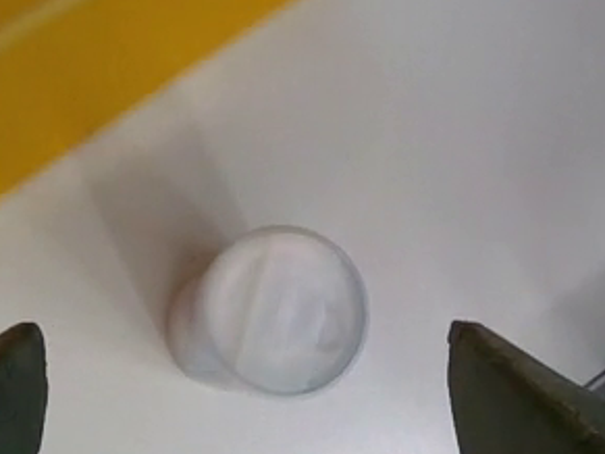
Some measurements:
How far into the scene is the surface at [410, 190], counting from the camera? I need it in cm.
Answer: 46.1 centimeters
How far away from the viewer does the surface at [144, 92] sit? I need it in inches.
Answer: 16.5 inches
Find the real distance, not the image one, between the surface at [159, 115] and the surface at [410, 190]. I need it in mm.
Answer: 146 millimeters
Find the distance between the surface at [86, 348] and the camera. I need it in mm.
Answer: 397 millimeters
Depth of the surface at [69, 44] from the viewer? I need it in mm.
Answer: 412 millimeters
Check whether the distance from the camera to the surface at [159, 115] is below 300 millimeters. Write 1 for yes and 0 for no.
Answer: 0
